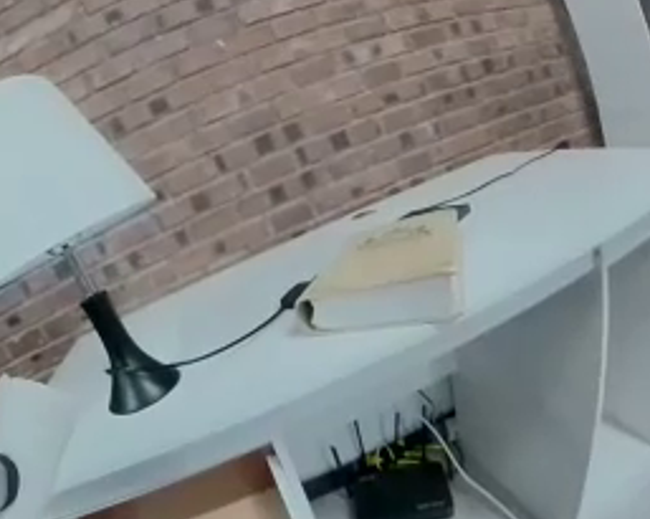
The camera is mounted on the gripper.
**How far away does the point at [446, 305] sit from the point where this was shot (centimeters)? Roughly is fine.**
37

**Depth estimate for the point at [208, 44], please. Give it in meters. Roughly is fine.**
0.83

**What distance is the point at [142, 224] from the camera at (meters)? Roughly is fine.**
0.82

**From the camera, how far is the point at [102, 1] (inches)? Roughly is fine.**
29

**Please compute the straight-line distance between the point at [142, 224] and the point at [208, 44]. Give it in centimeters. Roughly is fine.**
45

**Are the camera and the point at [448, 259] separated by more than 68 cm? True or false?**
false

